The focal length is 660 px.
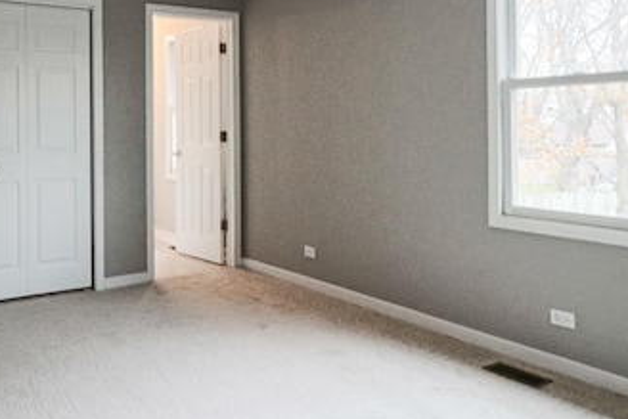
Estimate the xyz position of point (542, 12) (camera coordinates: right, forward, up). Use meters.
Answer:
(1.19, 3.47, 1.04)

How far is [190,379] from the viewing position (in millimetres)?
3278

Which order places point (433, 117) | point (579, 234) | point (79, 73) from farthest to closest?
point (79, 73), point (433, 117), point (579, 234)

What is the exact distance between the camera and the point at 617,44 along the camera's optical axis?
319 cm

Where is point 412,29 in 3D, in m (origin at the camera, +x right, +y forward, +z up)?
(0.60, 4.02, 1.11)

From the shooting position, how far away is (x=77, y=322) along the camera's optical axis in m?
4.12

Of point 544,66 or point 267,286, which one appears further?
point 267,286

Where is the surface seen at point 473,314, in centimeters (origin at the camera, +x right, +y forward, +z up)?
(88, 389, -57)

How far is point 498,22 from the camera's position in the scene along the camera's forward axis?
357 centimetres

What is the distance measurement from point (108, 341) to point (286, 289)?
1.56m

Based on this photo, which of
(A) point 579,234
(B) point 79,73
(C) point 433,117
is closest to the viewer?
(A) point 579,234

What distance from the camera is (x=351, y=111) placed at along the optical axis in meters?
4.53

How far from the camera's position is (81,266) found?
487 cm

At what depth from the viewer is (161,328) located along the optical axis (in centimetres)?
405

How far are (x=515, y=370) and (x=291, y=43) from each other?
2802 mm

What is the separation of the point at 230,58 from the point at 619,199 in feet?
10.8

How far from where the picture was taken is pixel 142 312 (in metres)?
4.35

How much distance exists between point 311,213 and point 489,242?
1578mm

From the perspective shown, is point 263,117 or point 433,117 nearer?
point 433,117

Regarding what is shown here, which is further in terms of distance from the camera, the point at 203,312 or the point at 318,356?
the point at 203,312

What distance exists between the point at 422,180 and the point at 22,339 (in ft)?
8.36

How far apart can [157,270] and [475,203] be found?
285 cm

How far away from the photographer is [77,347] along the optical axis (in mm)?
3677
